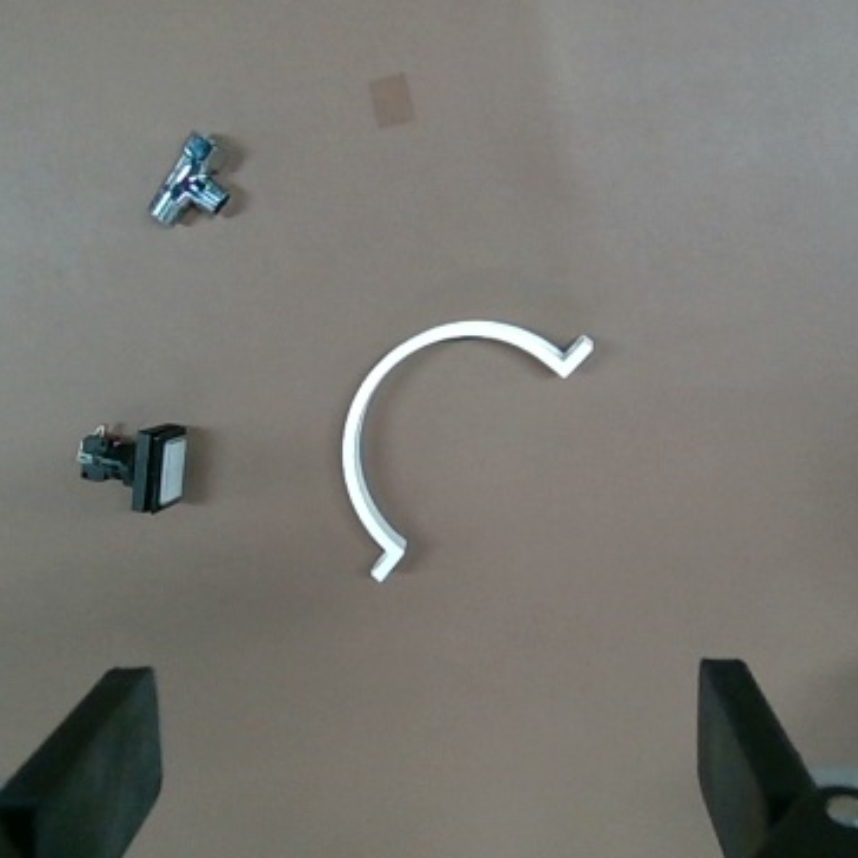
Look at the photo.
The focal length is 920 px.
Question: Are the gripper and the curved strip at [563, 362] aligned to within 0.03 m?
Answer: nope

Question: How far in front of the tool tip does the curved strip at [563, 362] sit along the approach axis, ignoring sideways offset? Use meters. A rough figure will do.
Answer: about 0.39 m

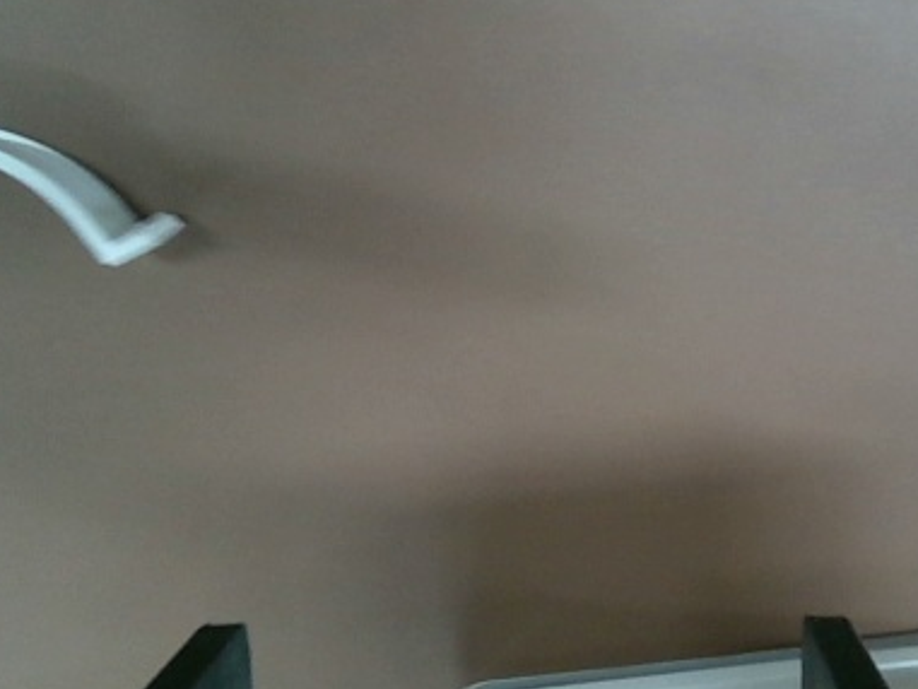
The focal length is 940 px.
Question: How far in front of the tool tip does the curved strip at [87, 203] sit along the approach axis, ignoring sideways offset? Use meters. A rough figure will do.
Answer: about 0.23 m

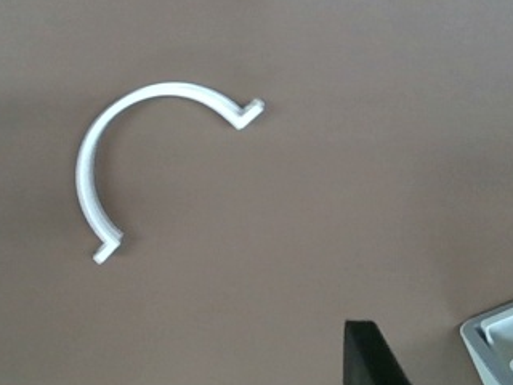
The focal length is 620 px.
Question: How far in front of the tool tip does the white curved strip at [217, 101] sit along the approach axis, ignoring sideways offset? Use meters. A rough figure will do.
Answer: about 0.36 m

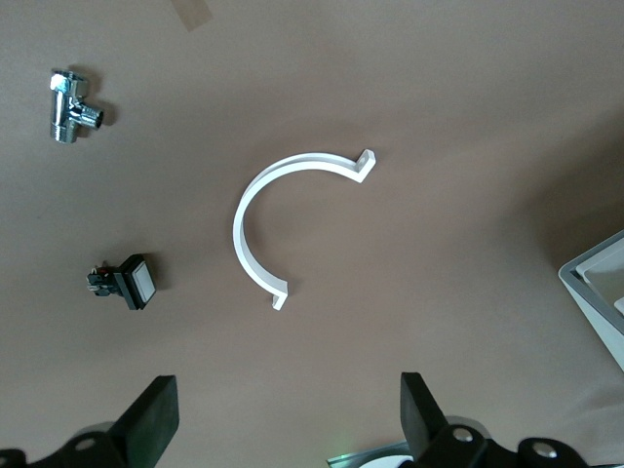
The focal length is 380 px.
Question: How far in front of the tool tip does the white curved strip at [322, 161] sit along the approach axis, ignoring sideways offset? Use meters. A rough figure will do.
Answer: about 0.20 m

